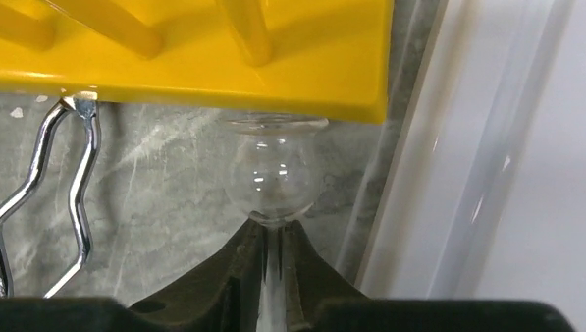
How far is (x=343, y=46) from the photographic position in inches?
4.62

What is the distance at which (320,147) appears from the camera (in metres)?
0.149

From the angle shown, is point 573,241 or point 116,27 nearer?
point 116,27

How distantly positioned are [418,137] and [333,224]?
42 millimetres

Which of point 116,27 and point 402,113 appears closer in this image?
point 116,27

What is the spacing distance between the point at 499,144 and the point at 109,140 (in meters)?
0.131

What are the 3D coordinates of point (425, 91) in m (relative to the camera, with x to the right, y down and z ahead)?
(0.043, -0.024, 0.138)

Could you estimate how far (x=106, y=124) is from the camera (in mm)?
148

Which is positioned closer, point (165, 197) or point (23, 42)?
point (23, 42)

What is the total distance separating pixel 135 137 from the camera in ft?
0.489

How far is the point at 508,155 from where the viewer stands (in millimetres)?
136

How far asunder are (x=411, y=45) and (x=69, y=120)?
121 millimetres

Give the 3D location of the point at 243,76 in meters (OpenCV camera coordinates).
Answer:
(-0.014, -0.025, 0.118)

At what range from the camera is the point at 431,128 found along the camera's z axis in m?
0.136

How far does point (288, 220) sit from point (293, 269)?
4.2 centimetres

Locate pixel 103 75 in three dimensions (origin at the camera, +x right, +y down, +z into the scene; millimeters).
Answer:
(-54, -26, 122)

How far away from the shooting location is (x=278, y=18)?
0.386ft

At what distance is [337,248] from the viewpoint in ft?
0.502

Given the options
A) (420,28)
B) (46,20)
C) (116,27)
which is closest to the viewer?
(116,27)

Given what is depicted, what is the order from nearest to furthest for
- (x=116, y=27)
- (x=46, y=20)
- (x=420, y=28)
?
(x=116, y=27) → (x=46, y=20) → (x=420, y=28)

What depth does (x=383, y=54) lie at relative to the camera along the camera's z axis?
0.388 feet

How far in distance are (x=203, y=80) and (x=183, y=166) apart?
0.042m

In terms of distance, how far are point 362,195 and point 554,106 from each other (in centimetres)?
6.7
